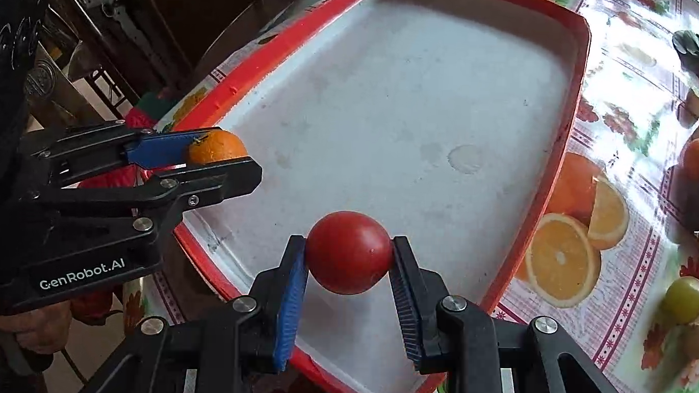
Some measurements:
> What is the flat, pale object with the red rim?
It is a tray.
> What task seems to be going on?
Moving produce with grippers
> What's the depth of the red tomato at (x=350, y=252) in this frame? Tell me briefly.
10.5 centimetres.
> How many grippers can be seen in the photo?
There are two grippers.
> The red tomato at (x=350, y=252) — how wide is it in reality? Tell me briefly.
About 3.1 centimetres, judging by the image.
